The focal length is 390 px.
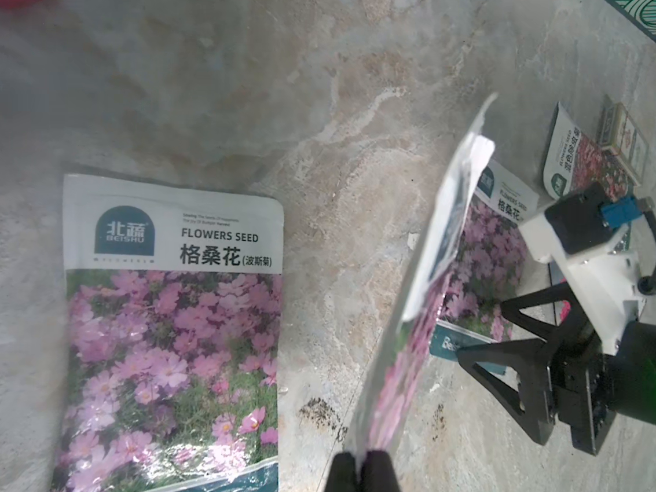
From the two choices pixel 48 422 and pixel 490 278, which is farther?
pixel 490 278

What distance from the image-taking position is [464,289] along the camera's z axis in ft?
1.07

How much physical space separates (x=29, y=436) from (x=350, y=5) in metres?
0.30

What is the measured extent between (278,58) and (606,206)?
223 mm

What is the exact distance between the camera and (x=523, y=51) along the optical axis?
380 millimetres

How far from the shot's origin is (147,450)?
20.8cm

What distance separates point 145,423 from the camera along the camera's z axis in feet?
0.68

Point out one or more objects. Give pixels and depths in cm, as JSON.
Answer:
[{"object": "red-pink packet", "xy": [582, 161], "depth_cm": 42.0}]

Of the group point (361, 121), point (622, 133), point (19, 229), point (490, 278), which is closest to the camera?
point (19, 229)

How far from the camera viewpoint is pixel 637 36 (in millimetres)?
511

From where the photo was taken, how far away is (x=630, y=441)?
471 mm

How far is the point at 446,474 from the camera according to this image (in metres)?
0.31

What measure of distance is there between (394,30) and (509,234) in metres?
0.20

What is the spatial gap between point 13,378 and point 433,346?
25.8 centimetres

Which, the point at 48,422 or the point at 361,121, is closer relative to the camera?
the point at 48,422

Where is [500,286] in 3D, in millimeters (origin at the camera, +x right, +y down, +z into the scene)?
(161, 36, 349)

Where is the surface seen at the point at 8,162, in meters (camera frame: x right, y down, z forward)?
(-0.143, -0.036, 0.187)

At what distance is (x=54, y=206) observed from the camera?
19.5 cm
